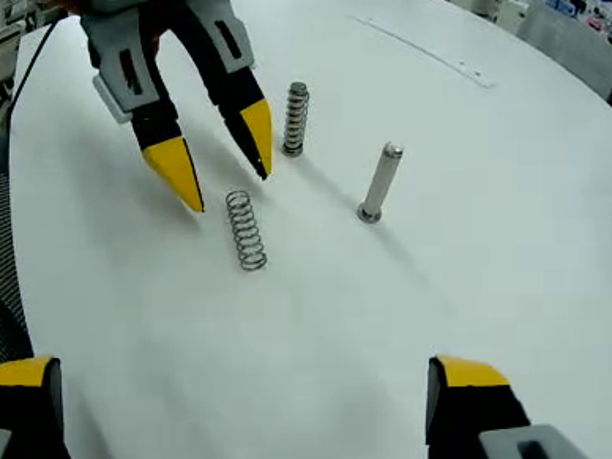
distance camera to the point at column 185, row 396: 14 cm.
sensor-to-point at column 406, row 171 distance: 27 cm.
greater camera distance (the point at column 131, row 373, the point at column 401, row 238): The point at column 401, row 238.
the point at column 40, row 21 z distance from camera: 134 cm.
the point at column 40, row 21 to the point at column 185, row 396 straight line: 252 cm.
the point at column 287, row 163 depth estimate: 25 cm.
